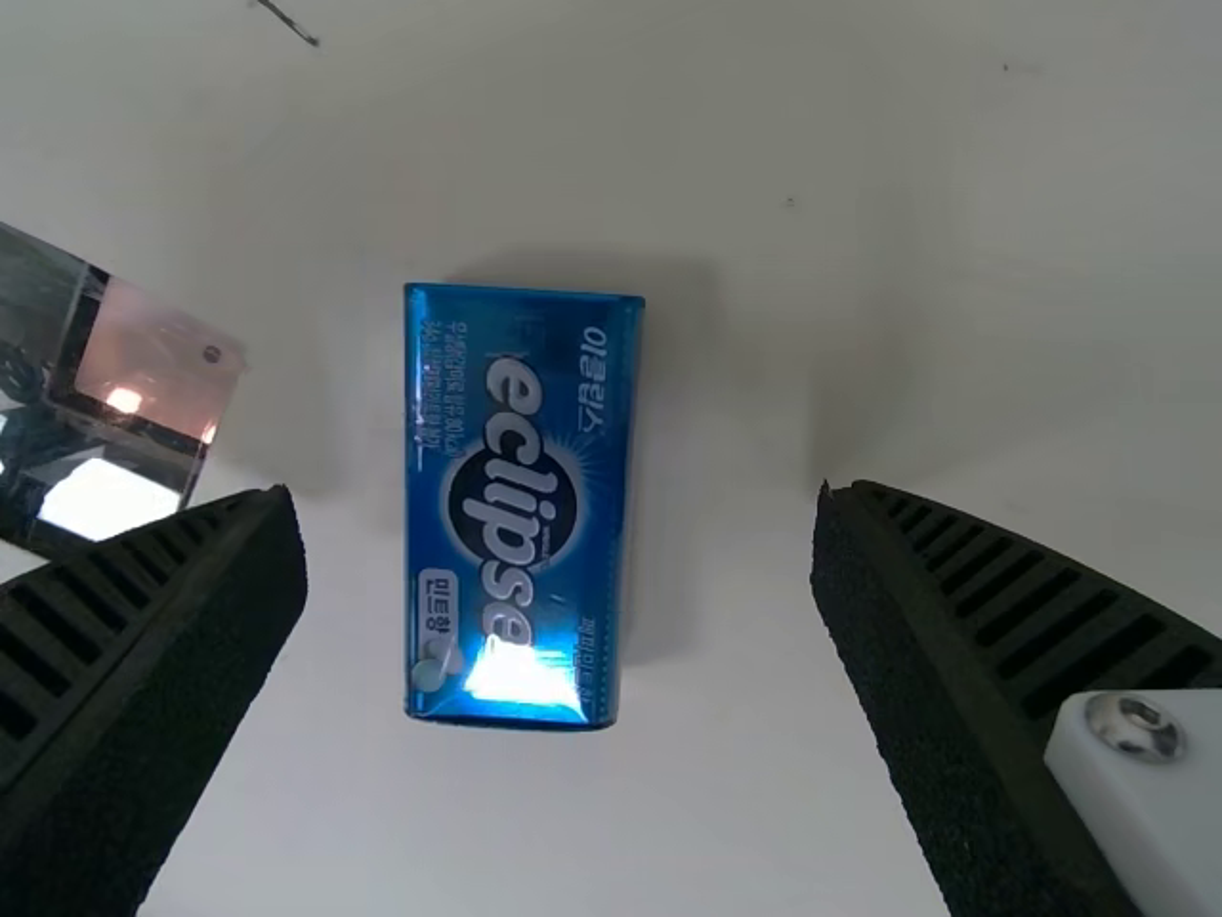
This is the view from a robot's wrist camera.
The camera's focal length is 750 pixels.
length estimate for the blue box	0.073 meters
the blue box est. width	0.035 meters
